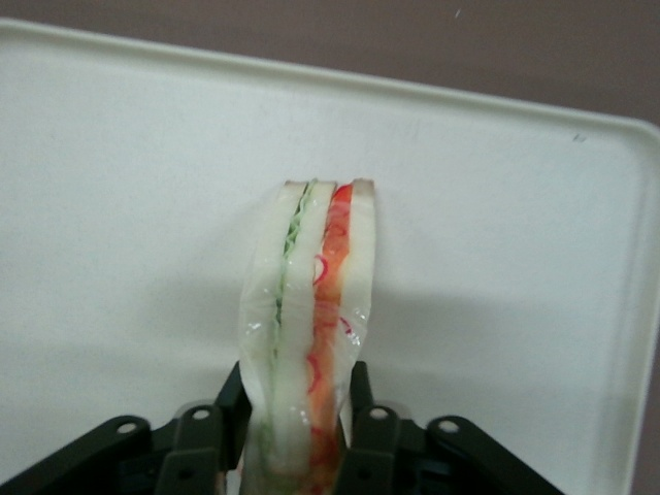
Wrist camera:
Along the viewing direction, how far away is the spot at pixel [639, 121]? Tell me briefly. 8.7 in.
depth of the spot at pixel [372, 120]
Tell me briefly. Somewhere near 8.3 in.
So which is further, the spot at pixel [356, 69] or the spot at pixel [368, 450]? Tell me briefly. Farther: the spot at pixel [356, 69]
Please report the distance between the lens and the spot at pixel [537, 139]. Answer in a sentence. The depth is 8.6 in.
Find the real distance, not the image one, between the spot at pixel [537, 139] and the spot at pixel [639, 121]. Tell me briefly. Looks like 2.3 in.
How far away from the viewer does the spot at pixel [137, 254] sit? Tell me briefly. 8.1 in or so.
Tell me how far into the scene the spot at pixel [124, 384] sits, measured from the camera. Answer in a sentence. It's 8.2 in away.
